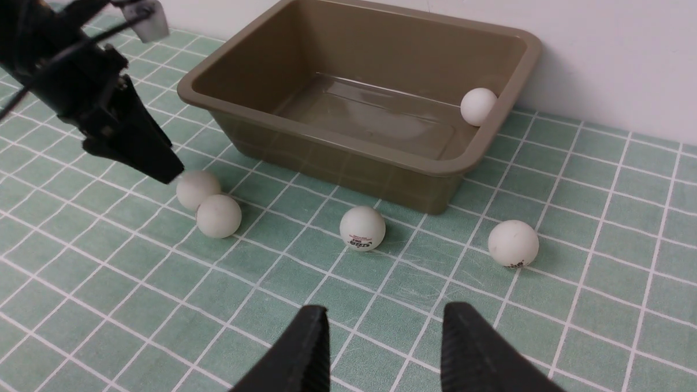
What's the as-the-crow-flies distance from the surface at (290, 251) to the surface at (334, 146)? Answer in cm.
Roughly 10.6 cm.
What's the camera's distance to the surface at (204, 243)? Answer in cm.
Roughly 49.2 cm.
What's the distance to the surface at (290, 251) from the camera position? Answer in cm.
Roughly 47.5 cm.
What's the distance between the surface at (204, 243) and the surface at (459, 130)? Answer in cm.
Roughly 29.2 cm.
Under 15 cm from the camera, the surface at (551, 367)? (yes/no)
No.
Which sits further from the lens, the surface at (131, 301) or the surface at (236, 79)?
The surface at (236, 79).
